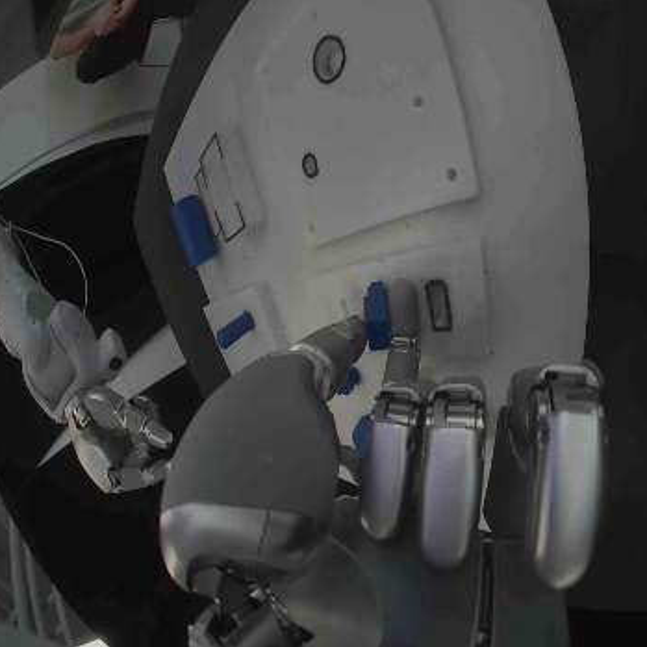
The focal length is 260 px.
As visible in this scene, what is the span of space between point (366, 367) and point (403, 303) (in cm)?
7.6

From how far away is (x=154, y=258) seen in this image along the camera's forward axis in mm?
482

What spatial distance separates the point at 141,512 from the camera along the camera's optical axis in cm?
96.3

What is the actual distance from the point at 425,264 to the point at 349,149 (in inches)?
2.39

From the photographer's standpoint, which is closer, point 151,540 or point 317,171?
point 317,171

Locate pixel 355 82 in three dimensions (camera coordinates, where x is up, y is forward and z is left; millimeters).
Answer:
(94, 104, -13)

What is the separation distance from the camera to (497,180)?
0.087 meters

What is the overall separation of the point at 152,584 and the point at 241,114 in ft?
5.242

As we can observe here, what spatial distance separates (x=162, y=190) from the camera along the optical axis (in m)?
0.337

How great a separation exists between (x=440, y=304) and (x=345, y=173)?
7.4 cm

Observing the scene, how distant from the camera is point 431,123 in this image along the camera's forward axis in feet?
0.297

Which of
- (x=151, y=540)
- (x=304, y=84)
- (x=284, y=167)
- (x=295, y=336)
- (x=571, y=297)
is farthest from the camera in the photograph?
(x=151, y=540)

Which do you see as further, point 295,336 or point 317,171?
point 295,336

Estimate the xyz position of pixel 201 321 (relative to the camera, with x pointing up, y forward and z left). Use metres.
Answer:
(0.006, 0.408, 0.208)

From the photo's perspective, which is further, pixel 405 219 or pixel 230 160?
pixel 230 160

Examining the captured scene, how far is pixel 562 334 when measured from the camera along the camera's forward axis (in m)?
0.087

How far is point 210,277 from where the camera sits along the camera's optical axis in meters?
0.302

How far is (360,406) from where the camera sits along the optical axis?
21.0 cm

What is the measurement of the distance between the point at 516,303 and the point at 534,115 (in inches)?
2.70

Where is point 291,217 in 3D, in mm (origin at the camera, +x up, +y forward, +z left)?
(61, 177, 23)

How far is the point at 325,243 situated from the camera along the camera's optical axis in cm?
15.6

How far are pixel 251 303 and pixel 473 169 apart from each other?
0.198 meters

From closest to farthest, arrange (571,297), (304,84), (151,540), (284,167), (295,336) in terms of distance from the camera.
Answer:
(571,297) → (304,84) → (284,167) → (295,336) → (151,540)
